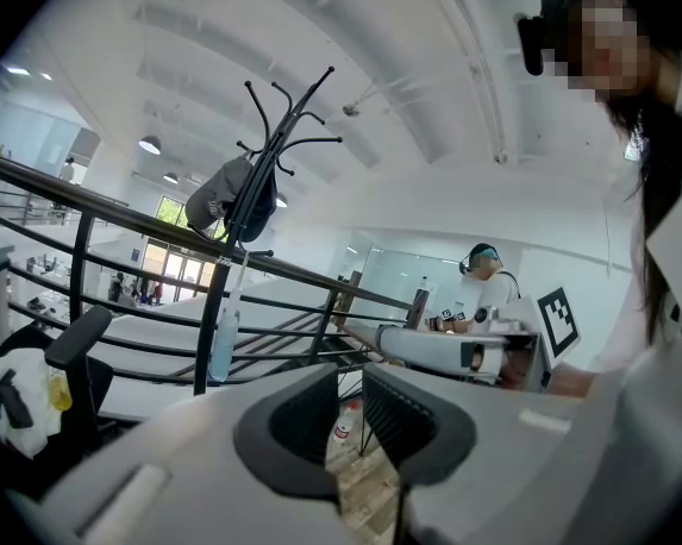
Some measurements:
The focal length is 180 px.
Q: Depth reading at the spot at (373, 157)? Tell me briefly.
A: Roughly 3.29 metres.
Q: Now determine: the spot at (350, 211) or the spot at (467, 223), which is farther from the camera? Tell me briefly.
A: My answer is the spot at (350, 211).
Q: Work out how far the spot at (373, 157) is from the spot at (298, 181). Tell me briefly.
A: Around 2.38 metres, point to point.
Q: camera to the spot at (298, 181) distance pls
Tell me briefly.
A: 4.75 metres.
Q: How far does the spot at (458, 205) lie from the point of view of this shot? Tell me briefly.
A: Roughly 2.29 metres.
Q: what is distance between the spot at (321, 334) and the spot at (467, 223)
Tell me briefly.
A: I get 2.41 metres.
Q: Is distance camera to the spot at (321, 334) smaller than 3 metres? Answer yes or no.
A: yes
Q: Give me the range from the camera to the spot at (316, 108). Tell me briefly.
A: The camera is 2.47 metres from the spot at (316, 108).
